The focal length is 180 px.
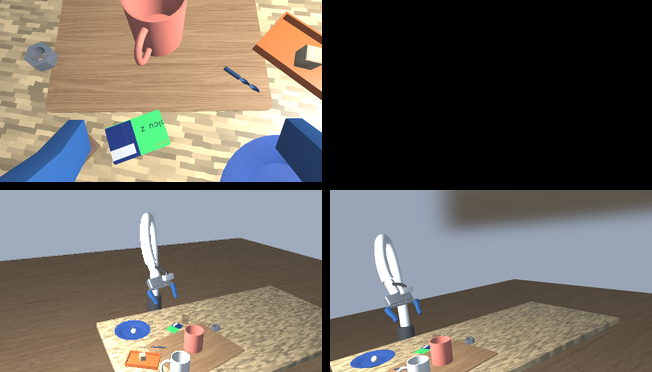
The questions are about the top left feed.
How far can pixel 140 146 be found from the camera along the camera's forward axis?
252mm

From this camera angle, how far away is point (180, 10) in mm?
205

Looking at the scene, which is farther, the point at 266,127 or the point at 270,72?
the point at 270,72

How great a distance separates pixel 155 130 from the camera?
25.7 cm

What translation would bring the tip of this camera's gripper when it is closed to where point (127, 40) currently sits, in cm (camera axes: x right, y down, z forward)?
(-6.9, -11.0, 20.2)

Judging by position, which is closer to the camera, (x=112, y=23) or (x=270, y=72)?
(x=270, y=72)

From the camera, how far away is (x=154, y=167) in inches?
9.76

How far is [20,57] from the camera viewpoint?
0.30 meters

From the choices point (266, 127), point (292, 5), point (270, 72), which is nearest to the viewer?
point (266, 127)

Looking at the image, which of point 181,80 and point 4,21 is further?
point 4,21

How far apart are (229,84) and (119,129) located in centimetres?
18.1

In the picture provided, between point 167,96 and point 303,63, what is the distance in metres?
0.21

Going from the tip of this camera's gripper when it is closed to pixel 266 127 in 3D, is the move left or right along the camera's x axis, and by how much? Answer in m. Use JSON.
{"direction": "right", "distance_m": 0.142}

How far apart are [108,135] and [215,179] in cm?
16.3

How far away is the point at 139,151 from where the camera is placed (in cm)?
25.1

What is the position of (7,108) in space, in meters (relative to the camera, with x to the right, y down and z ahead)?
(-0.244, 0.028, 0.279)

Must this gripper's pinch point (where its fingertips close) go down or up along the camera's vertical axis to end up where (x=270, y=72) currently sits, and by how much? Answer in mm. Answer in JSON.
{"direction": "up", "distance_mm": 53}

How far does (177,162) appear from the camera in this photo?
0.25 meters

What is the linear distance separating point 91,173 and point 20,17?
0.31m

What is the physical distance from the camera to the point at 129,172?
247mm

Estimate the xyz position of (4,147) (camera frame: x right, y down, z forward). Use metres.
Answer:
(-0.235, 0.085, 0.264)

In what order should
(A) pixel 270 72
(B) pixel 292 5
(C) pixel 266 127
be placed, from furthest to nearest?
(B) pixel 292 5 → (A) pixel 270 72 → (C) pixel 266 127

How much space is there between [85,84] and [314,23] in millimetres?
391

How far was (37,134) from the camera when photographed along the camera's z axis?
0.27 meters

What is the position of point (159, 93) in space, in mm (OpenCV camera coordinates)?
(-3, 4, 272)

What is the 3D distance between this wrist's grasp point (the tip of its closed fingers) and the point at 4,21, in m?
0.40

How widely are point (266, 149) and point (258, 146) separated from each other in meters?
0.01
